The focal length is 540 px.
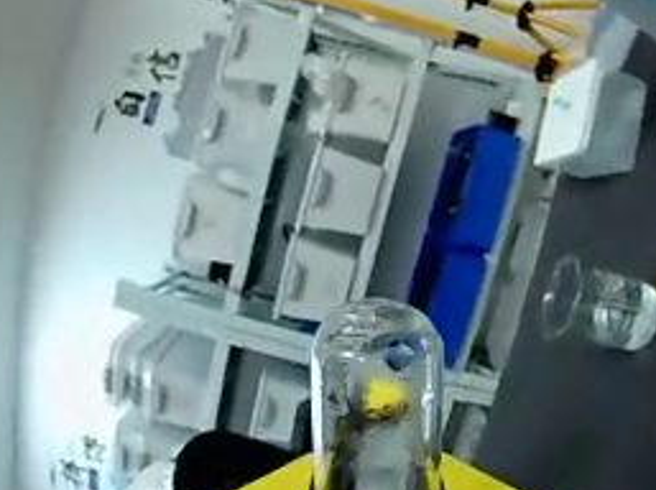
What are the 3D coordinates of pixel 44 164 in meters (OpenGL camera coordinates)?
(-1.448, 0.413, -2.455)

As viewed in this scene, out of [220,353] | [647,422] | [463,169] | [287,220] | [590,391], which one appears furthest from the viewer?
[287,220]

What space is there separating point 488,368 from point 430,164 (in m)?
0.92

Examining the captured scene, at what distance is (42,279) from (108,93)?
3.270 feet

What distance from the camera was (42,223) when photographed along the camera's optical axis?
8.152 feet

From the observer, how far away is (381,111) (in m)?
1.75

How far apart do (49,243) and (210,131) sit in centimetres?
125.3

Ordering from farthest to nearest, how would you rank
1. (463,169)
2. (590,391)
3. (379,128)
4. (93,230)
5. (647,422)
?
(93,230) → (463,169) → (379,128) → (590,391) → (647,422)

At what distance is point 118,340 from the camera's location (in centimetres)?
200.9

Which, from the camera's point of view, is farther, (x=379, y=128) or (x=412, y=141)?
(x=412, y=141)

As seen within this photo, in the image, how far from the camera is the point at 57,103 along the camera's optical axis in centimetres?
242.0

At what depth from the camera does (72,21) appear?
234.7 centimetres

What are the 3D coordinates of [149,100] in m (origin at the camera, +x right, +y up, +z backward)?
(-0.848, 0.677, -2.382)

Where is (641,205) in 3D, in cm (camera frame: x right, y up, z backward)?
(28.8, 3.9, -43.7)

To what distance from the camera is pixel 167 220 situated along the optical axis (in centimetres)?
242.6

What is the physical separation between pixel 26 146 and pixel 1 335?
977mm

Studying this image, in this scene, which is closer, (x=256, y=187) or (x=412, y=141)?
(x=256, y=187)

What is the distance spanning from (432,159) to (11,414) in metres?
2.68

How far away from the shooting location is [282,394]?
1.96 metres

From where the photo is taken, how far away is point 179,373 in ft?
6.37

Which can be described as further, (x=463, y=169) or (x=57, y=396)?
(x=57, y=396)

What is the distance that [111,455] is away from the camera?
2.58 meters

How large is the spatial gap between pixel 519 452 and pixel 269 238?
178.6cm
